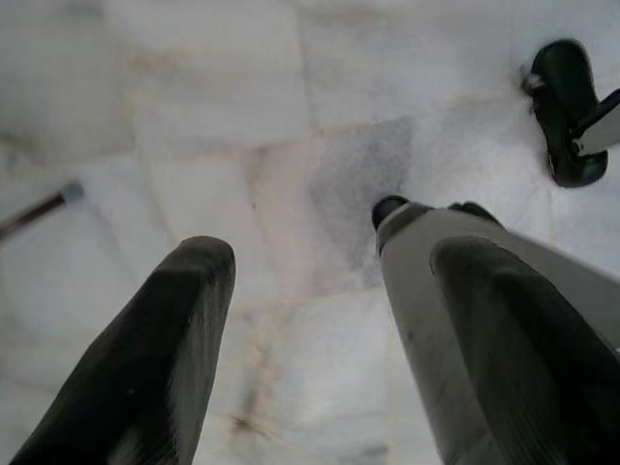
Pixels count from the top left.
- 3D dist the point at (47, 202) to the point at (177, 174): 8.4 in.
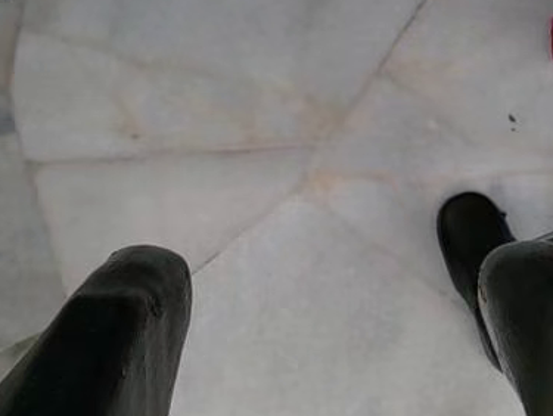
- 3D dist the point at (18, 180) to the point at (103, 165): 4.3 in.
